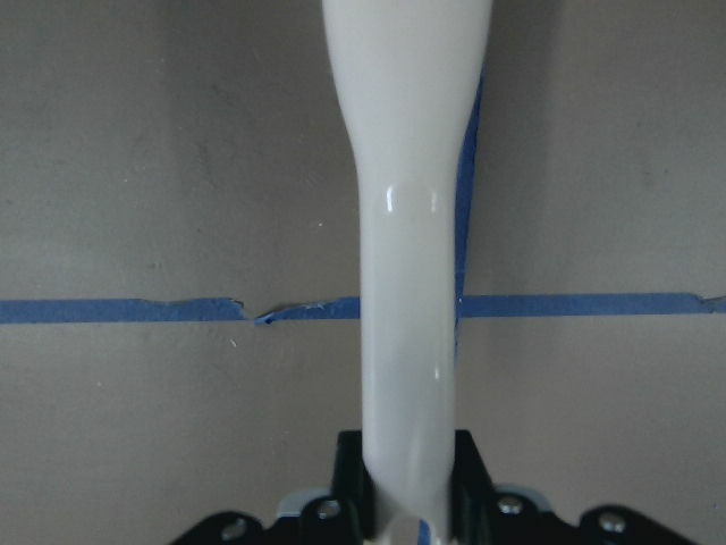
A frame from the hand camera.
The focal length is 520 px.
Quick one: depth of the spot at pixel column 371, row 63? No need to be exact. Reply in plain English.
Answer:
Relative to the camera, the spot at pixel column 371, row 63 sits at a depth of 128 mm.
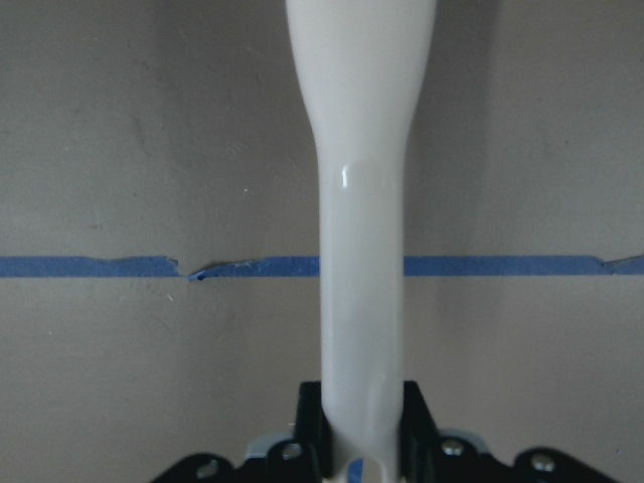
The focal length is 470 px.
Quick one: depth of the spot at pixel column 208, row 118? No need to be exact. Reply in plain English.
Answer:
Relative to the camera, the spot at pixel column 208, row 118 sits at a depth of 179 mm.
